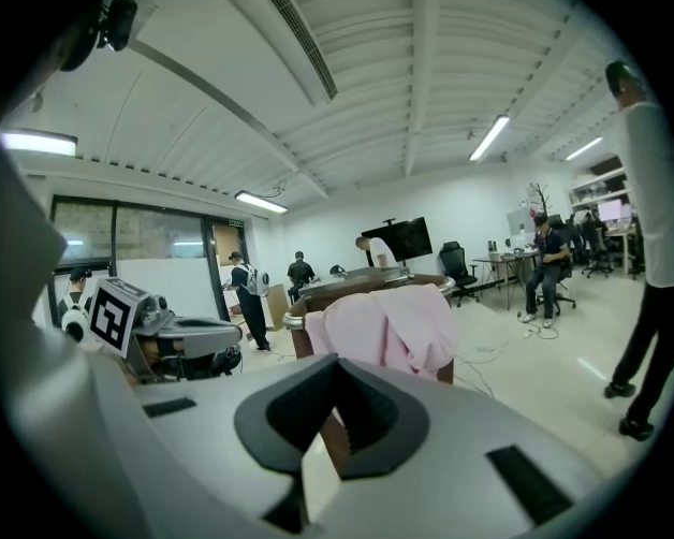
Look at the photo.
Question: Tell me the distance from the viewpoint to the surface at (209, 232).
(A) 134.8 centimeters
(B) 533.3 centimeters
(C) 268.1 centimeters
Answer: (C)

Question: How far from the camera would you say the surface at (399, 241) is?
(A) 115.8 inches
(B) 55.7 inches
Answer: (A)

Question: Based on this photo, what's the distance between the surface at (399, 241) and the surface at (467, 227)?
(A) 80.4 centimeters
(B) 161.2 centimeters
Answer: (B)

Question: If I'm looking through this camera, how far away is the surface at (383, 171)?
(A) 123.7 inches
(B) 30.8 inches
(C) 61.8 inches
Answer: (A)

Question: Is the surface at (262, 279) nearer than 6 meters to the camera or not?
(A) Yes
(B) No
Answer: (A)

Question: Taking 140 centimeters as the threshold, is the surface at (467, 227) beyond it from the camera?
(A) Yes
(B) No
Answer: (A)

